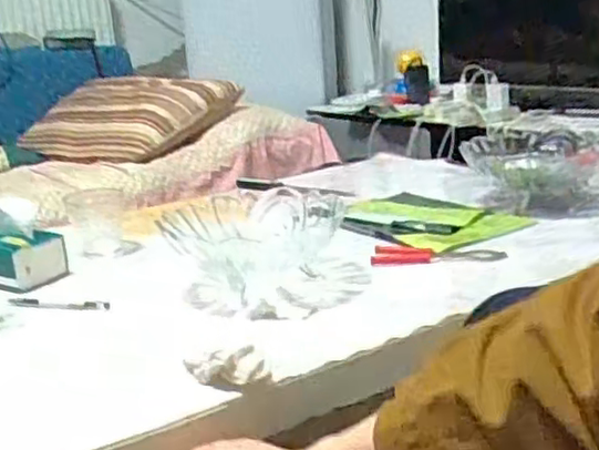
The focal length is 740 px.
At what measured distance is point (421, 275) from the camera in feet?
2.967

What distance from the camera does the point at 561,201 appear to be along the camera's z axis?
115.2 cm

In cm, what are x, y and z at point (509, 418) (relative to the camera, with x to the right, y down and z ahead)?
(10.8, 10.0, 38.2)

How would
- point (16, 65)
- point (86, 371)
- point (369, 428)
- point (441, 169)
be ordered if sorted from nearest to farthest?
point (369, 428)
point (86, 371)
point (441, 169)
point (16, 65)

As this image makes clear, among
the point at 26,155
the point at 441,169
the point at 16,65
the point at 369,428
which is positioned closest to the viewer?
the point at 369,428

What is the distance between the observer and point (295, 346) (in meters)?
0.804

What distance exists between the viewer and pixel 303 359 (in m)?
0.809

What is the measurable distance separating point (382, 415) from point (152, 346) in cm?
45.1

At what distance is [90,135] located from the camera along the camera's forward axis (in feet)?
7.076

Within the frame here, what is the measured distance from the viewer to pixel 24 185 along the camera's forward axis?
1858mm

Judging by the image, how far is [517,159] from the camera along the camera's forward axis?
106.7 centimetres

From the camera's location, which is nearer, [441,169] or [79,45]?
[441,169]

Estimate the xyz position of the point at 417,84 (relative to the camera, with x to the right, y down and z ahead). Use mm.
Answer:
(381, -451, 2425)

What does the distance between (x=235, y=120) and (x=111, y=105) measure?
50.5 centimetres

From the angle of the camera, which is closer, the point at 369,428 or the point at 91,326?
the point at 369,428

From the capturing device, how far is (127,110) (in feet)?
7.044

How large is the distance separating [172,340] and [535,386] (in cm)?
55.9

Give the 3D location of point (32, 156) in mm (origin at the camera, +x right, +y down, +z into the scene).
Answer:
(-816, -208, 2229)

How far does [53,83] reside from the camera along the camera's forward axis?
8.974 feet

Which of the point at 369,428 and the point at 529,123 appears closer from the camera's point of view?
the point at 369,428

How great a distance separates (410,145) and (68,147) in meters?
0.994

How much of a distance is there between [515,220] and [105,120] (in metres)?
1.469

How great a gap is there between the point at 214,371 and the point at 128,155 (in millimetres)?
1379
